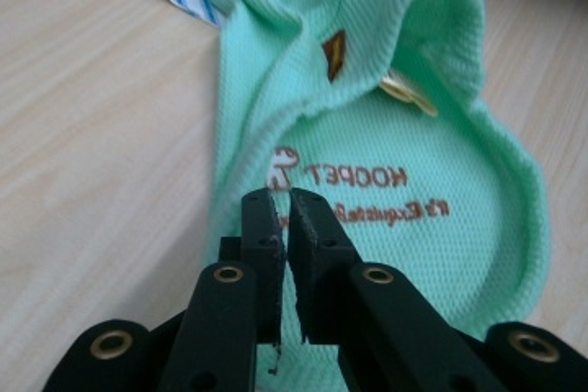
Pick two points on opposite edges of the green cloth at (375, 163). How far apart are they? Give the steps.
Physical span ≈ 13.1 cm
Edges: (216, 158), (540, 170)
Span in pixels = √((540 − 216)² + (170 − 158)²) = 324 px
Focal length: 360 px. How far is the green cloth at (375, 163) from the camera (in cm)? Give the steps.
Distance from the camera = focal length × physical span / span in pixels = 360 × 13.1 / 324 = 14.6 cm
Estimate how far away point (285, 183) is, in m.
0.135
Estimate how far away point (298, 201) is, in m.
0.097
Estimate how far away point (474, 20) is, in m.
0.134
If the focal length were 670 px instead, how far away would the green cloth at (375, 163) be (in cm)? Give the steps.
Distance from the camera = focal length × physical span / span in pixels = 670 × 13.1 / 324 = 27.1 cm
